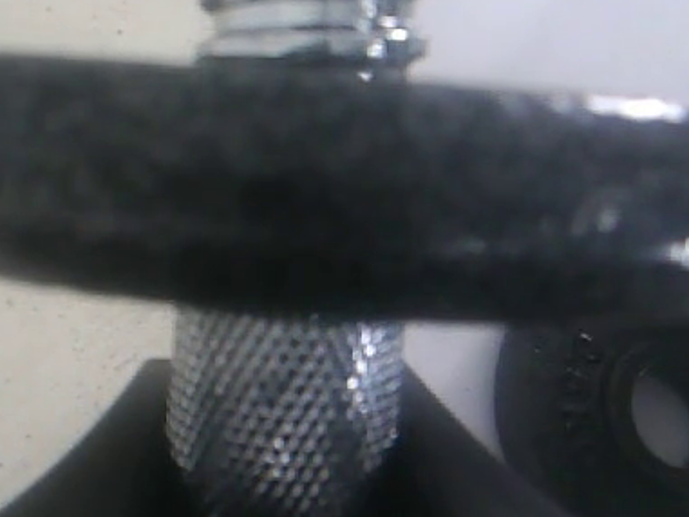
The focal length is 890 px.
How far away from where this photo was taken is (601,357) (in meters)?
0.237

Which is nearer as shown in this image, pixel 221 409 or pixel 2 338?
pixel 221 409

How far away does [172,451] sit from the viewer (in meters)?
0.091

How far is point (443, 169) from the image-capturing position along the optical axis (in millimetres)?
68

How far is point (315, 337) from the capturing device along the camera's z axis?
84 millimetres

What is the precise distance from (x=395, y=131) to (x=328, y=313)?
15 mm

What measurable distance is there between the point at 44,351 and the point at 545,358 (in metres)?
0.129

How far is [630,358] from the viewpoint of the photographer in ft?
0.781

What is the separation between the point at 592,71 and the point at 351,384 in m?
0.235

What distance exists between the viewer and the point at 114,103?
0.067 metres

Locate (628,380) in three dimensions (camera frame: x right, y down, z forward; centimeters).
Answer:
(7.2, 3.1, 23.6)

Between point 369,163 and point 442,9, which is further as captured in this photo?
point 442,9

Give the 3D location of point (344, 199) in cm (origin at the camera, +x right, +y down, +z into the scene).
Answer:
(0.0, -0.4, 6.7)

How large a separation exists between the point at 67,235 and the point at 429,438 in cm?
4.5

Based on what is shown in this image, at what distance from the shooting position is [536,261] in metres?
0.070

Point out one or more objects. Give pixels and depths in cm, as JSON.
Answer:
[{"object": "plate", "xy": [688, 436], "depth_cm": 24.4}]

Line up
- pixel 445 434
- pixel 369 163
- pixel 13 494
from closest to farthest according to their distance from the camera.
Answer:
pixel 369 163 < pixel 445 434 < pixel 13 494

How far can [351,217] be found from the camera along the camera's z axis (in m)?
0.067
